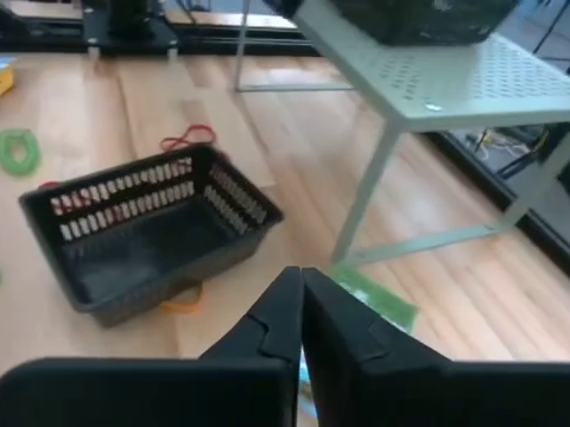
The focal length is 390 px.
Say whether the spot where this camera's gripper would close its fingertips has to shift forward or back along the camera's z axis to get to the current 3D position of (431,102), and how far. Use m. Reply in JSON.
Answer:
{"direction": "forward", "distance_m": 0.158}

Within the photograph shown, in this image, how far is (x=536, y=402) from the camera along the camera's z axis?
3.6 cm

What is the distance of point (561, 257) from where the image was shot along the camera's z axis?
15.96 inches

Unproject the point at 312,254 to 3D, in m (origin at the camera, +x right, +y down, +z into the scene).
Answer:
(0.025, 0.037, 0.352)

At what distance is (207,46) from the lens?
1.951 ft

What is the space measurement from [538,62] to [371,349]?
425 millimetres

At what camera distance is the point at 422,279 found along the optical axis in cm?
35.7

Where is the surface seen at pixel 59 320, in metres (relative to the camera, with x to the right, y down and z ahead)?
(-0.157, 0.075, 0.259)

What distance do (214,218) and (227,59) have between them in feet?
1.154

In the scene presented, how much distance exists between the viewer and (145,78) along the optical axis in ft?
1.679

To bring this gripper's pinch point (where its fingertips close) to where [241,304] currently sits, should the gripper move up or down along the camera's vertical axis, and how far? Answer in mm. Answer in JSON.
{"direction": "down", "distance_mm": 52}

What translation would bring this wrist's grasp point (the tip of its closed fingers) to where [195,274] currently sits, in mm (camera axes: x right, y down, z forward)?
(-72, 26, 171)

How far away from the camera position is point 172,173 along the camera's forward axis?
0.332 meters

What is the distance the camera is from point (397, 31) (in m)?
0.319

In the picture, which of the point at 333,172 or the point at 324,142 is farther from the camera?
the point at 324,142

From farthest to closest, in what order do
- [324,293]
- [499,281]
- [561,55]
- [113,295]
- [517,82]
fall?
[561,55], [499,281], [517,82], [113,295], [324,293]

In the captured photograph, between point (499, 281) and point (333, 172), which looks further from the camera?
point (333, 172)

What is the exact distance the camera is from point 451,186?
47.4 centimetres

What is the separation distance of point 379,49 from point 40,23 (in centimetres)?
47.8

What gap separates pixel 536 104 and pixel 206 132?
1.064ft

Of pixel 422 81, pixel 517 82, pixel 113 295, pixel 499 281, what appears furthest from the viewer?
pixel 499 281

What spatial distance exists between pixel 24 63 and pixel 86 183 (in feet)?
1.065

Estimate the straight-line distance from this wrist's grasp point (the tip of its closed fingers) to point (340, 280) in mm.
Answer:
199

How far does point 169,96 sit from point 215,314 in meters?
0.322

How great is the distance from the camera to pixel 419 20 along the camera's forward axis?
319 millimetres

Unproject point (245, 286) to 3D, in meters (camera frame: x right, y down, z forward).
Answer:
(-0.033, 0.060, 0.312)

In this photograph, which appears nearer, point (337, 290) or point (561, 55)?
point (337, 290)
